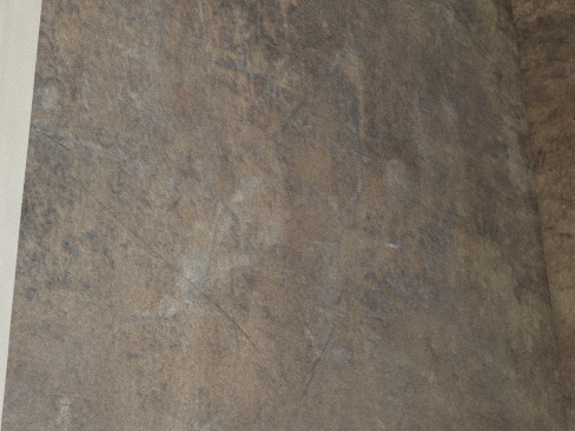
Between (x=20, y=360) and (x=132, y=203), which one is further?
(x=132, y=203)

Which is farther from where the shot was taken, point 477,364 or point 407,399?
point 477,364

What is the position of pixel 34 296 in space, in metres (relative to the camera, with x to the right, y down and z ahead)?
(-1.08, 0.34, 4.37)

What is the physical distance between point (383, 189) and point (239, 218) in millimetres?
1251

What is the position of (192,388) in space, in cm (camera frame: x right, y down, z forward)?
(-44, 80, 474)

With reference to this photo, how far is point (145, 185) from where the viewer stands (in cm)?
506

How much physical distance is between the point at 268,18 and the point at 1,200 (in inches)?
98.0

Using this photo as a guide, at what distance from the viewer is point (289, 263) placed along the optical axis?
18.1 ft

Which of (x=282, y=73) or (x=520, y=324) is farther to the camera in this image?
(x=520, y=324)

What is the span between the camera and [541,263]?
7202 mm

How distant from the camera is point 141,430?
4447 millimetres

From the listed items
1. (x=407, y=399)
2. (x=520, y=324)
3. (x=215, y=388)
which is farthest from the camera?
(x=520, y=324)

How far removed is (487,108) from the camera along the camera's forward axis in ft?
24.7

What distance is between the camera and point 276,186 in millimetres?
5705

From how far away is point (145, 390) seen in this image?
14.9 feet

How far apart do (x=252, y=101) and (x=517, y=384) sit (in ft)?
7.88

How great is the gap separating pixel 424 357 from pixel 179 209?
1765 millimetres

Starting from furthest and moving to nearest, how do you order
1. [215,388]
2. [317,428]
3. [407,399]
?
[407,399]
[317,428]
[215,388]

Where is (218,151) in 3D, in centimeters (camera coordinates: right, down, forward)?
(-37, -33, 551)

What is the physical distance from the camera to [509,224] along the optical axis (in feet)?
23.4

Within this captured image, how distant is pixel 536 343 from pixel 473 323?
0.62m

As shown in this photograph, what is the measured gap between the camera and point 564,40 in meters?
8.05

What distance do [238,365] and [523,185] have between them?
10.6 ft
